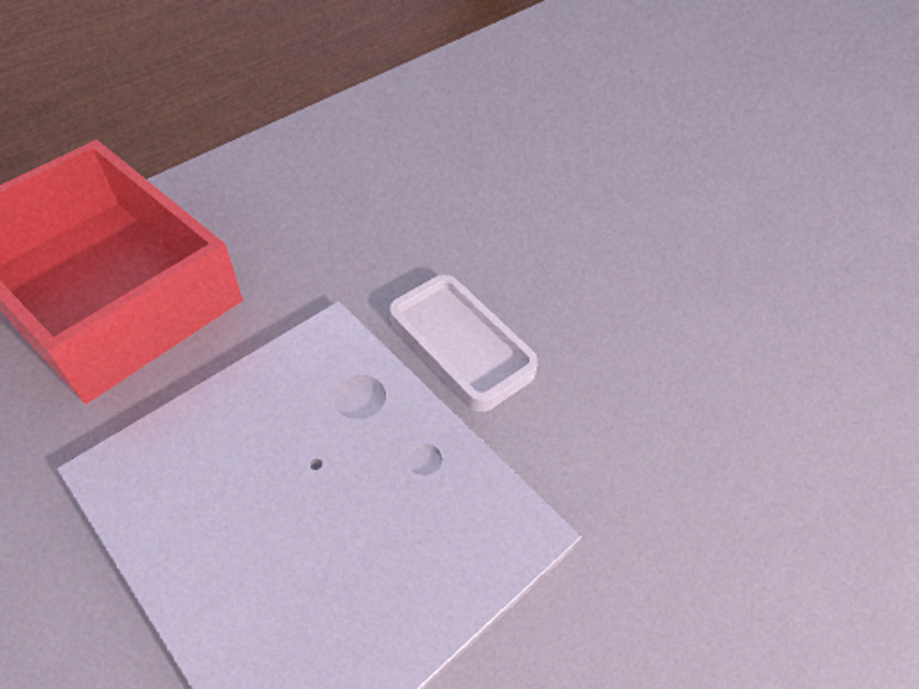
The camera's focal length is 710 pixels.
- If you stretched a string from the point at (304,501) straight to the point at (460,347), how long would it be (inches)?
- 5.1 inches
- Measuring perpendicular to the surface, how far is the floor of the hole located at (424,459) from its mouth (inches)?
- 0.2 inches
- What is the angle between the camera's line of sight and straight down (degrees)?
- 38°
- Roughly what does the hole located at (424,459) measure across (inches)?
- 0.7 inches
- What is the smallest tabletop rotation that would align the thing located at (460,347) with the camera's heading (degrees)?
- 41°
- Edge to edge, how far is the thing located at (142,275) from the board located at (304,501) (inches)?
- 1.4 inches
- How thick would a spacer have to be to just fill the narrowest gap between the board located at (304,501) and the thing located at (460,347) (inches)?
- 0.5 inches
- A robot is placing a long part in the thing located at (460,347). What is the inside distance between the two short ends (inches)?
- 3.2 inches
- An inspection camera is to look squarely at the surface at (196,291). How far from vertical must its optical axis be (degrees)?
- 90°
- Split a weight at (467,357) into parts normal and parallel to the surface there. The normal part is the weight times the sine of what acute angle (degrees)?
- 90°
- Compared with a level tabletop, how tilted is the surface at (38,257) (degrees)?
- 1°
